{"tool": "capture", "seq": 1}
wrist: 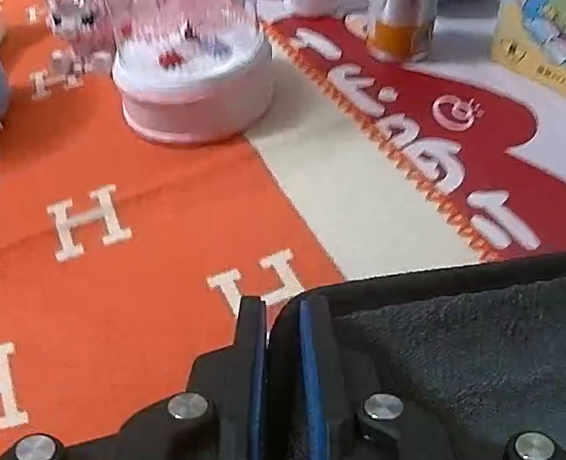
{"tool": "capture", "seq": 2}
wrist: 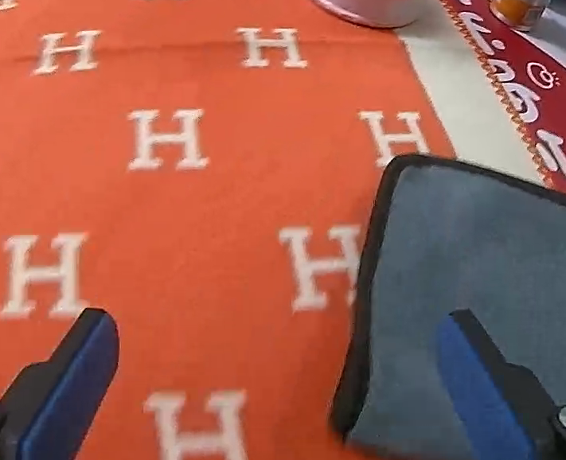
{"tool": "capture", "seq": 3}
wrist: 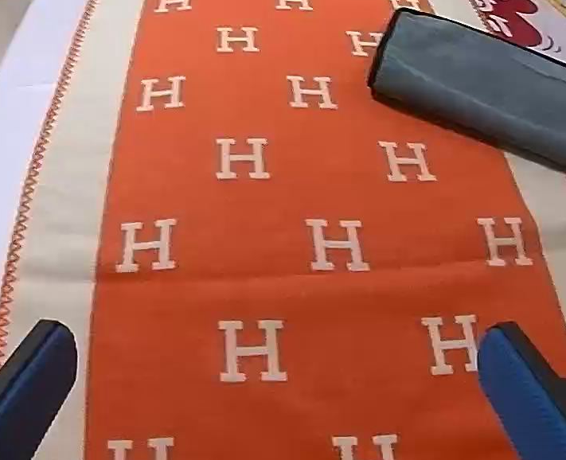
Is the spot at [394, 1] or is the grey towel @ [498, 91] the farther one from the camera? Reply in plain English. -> Ranking the spot at [394, 1] and the grey towel @ [498, 91] by depth, the farther comes out as the spot at [394, 1].
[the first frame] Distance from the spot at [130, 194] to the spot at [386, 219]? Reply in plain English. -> The 3D distance between the spot at [386, 219] and the spot at [130, 194] comes to 5.8 inches.
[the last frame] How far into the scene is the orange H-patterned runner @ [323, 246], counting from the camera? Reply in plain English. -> The camera sees the orange H-patterned runner @ [323, 246] at a depth of 15.3 inches.
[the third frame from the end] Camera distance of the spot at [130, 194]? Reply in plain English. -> Along the camera's viewing axis, the spot at [130, 194] is 10.9 inches out.
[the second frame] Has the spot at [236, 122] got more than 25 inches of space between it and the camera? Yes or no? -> No.
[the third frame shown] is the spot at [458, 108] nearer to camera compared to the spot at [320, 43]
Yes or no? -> Yes.
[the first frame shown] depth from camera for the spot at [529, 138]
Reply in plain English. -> As far as I can tell, the spot at [529, 138] is 11.8 inches from the camera.
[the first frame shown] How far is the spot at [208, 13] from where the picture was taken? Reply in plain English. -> The spot at [208, 13] appears at a camera distance of 11.2 inches.
